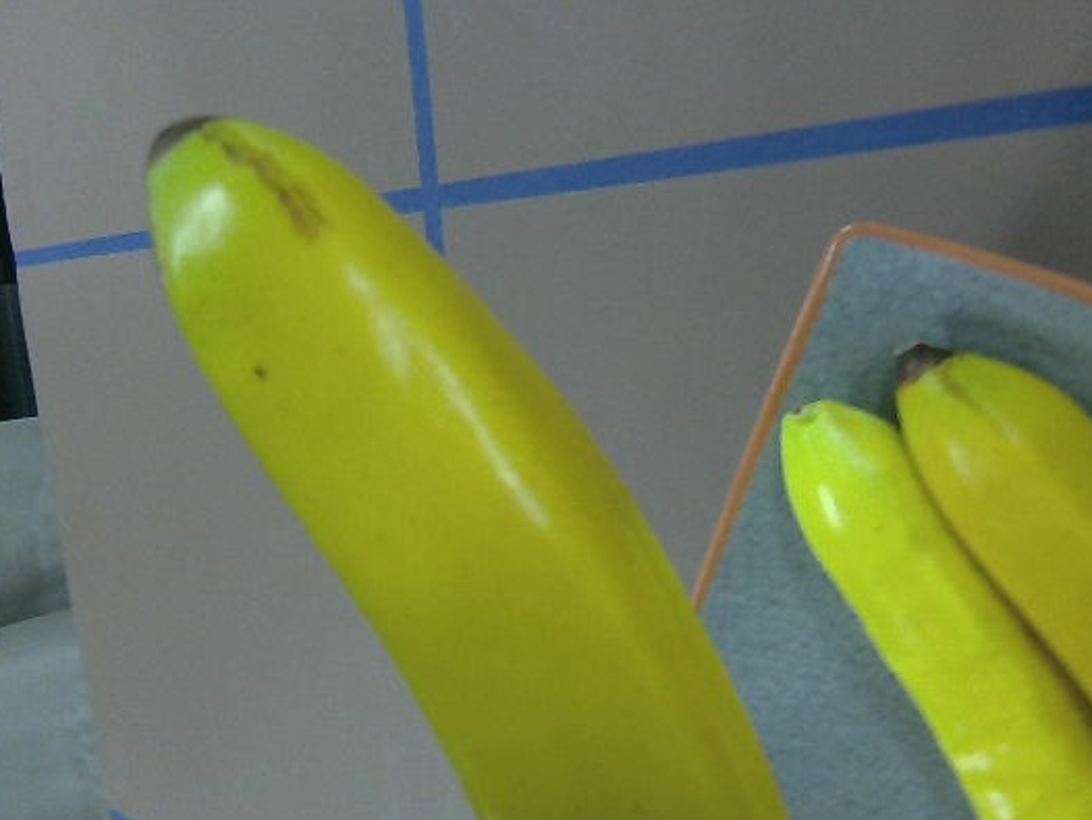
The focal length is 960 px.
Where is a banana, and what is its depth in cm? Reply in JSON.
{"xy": [445, 478], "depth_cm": 11.5}
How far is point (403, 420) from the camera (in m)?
0.12
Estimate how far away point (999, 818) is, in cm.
23.2
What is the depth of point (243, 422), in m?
0.13
